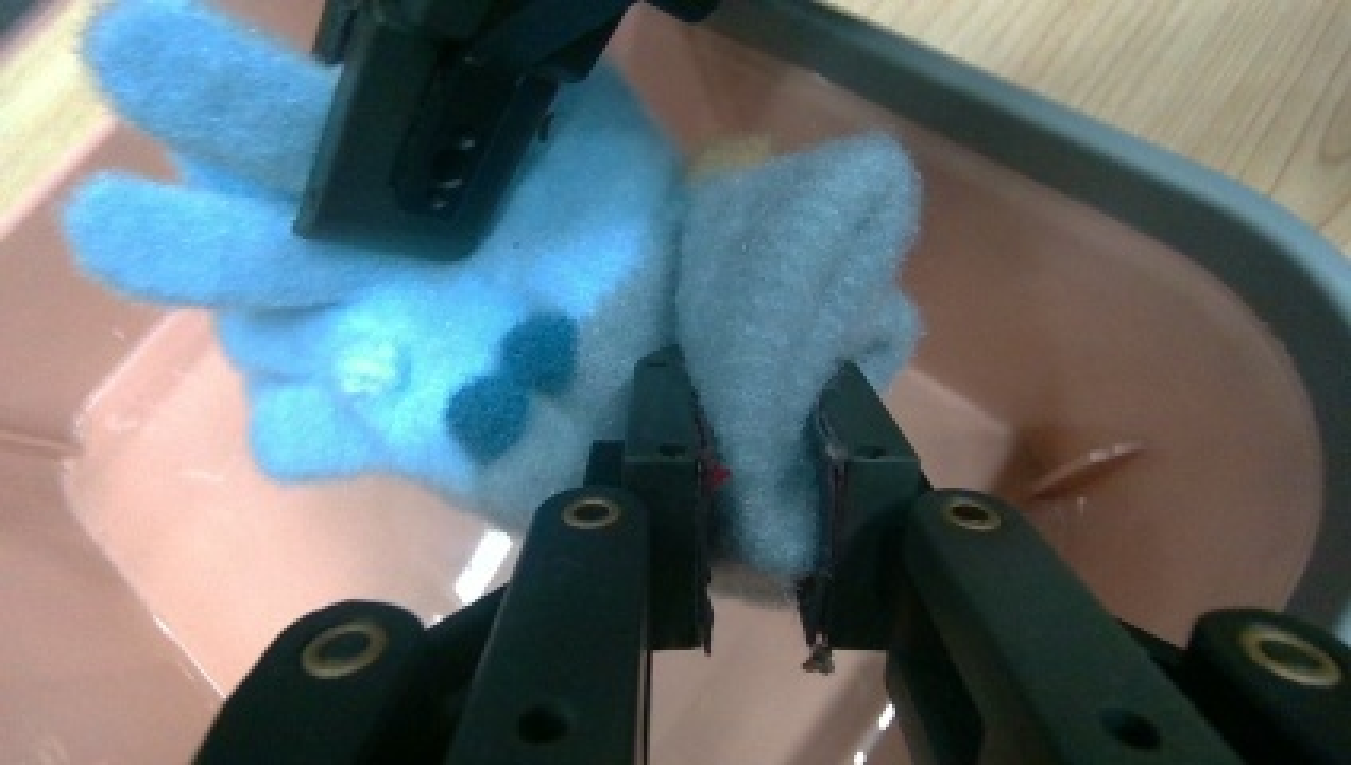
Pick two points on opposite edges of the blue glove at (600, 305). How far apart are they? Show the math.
Physical span ≈ 12.4 cm
Opposite edges: (77, 189), (901, 372)
Span in pixels = √((901 - 77)² + (372 - 189)²) = 844 px
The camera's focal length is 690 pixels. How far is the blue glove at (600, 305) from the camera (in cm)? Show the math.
Distance = focal length · physical span / span in pixels = 690 · 12.4 / 844 = 10.1 cm
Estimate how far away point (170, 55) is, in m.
0.083
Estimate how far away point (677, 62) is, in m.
0.146
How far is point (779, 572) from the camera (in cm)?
8.1
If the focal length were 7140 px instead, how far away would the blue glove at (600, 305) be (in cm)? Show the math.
Distance = focal length · physical span / span in pixels = 7140 · 12.4 / 844 = 104.9 cm
